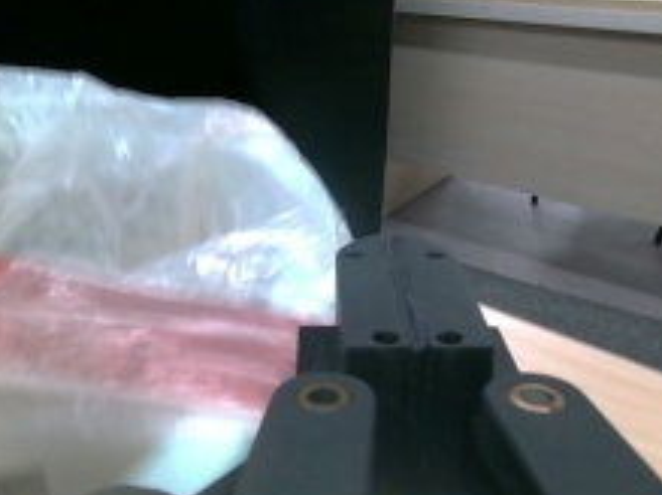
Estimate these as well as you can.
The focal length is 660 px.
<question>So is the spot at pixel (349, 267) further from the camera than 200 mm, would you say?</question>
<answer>No</answer>
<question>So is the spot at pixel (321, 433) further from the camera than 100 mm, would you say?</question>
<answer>No</answer>
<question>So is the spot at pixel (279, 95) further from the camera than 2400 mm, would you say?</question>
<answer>No</answer>
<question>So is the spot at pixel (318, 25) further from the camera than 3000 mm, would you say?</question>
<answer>No</answer>
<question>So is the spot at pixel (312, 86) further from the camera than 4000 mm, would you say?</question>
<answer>No</answer>
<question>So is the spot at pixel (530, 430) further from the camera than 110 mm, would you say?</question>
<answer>No</answer>
